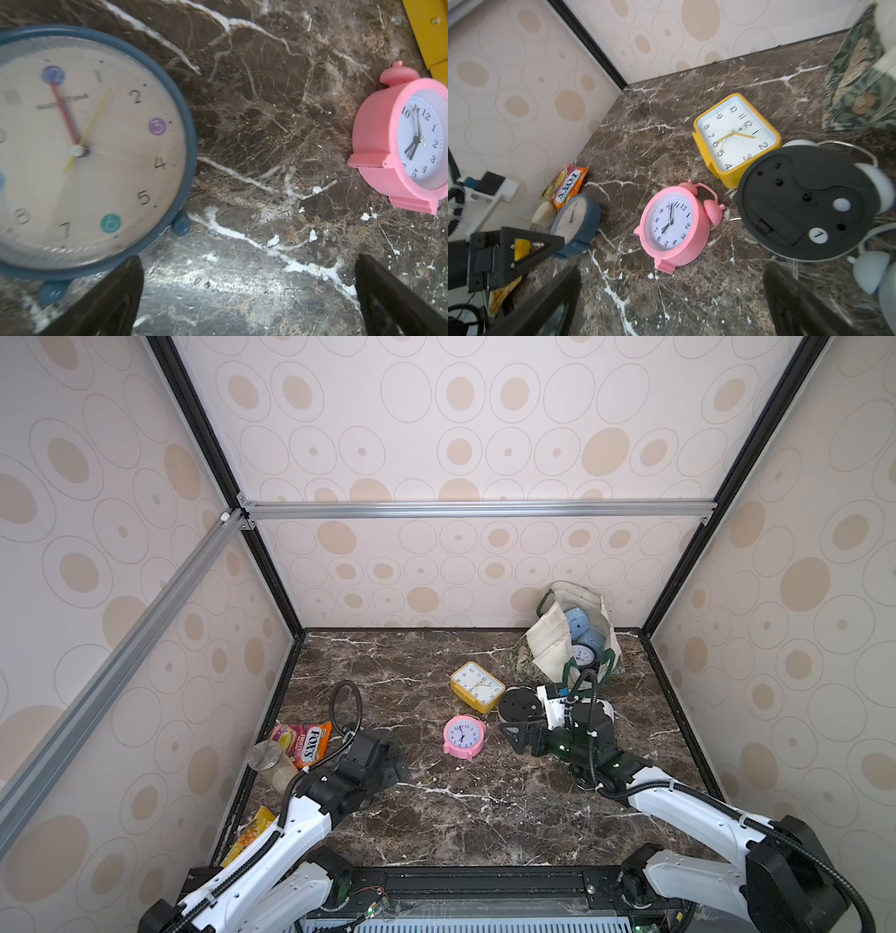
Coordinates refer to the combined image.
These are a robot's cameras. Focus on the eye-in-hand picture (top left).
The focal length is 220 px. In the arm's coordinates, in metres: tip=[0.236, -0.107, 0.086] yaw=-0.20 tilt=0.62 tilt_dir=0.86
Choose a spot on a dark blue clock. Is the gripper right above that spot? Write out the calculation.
Dark blue clock: at (66, 150)
Where the gripper would land: (215, 221)
Gap right in the image ≈ -0.087 m
Gap up in the image ≈ 0.051 m
Image right, in the arm's axes = (cos(yaw), sin(yaw)) = (cos(-0.20), sin(-0.20)) = (0.980, -0.199)
Image up, in the arm's axes = (-sin(yaw), cos(yaw)) = (0.199, 0.980)
Move = gap right · image right + gap up · image up = -0.087 · (0.980, -0.199) + 0.051 · (0.199, 0.980) = (-0.075, 0.067) m
Target = tip + move = (0.236, -0.107) + (-0.075, 0.067) = (0.161, -0.040) m
Distance to move = √((-0.075)² + 0.067²) = 0.101 m
Lined up (within 0.02 m)? 0.101 ≥ 0.02, so no
